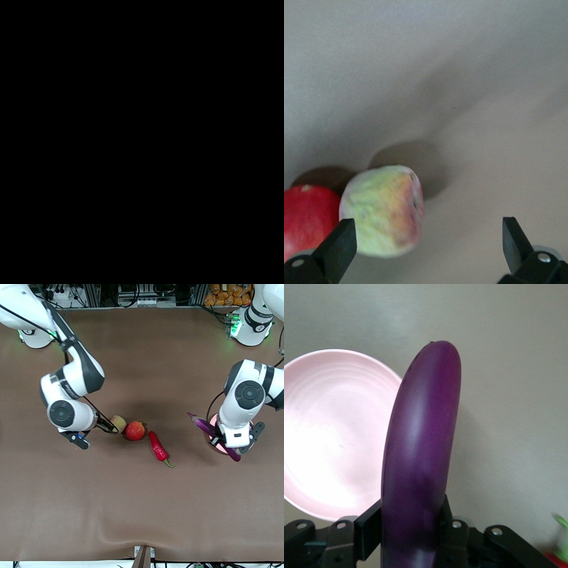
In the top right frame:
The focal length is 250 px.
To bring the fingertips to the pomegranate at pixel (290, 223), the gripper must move 10.8 cm to the left, 1.4 cm down and 2.5 cm forward.
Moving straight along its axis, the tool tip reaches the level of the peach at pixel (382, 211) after 3.2 cm.
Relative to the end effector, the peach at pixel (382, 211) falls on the left.
